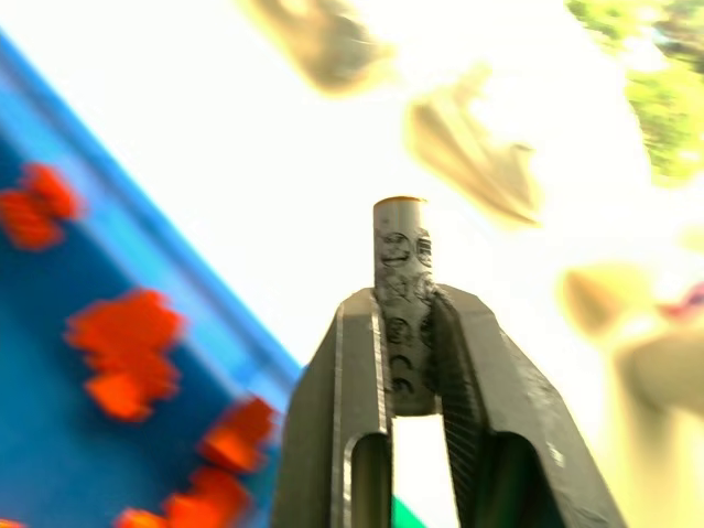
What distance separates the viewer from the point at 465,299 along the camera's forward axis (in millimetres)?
85

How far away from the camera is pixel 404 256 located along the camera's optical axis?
9.5 centimetres

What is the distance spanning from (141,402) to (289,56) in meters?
0.299

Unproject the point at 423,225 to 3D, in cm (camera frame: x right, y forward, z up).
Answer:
(1.6, 9.8, 0.9)

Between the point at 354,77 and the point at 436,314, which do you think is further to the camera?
the point at 354,77

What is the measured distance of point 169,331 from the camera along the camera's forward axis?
20.9cm

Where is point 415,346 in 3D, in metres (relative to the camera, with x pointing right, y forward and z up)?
(0.013, 0.088, -0.017)

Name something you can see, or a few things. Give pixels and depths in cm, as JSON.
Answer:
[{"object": "battery", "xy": [401, 297], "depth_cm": 9.2}]

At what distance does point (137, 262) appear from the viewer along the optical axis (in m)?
0.220

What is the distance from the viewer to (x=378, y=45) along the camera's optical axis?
1.228ft

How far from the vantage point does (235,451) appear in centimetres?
18.9

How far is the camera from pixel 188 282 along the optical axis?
0.219 m

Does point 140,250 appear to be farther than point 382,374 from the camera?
Yes

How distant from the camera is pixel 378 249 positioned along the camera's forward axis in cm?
9.8

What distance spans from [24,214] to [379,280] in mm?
206

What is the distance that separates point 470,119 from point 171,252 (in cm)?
28.5

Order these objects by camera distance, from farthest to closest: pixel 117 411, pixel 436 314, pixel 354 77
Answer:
1. pixel 354 77
2. pixel 117 411
3. pixel 436 314

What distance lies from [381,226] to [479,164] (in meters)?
0.328
